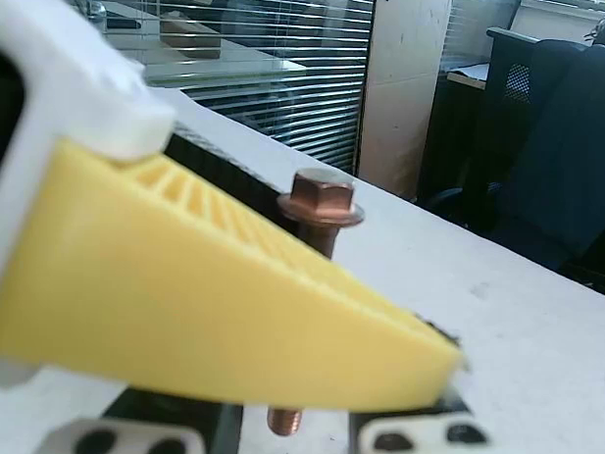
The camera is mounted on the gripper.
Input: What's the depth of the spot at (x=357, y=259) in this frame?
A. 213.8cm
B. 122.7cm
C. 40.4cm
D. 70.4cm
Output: C
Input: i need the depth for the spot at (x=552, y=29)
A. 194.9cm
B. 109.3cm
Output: A
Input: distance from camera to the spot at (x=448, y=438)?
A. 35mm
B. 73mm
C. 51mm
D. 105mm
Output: B
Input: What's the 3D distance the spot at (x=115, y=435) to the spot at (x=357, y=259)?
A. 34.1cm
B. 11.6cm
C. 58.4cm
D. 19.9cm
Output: A
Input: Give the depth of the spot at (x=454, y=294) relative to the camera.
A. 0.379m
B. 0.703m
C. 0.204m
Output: A
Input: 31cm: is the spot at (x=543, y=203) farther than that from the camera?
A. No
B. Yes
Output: B
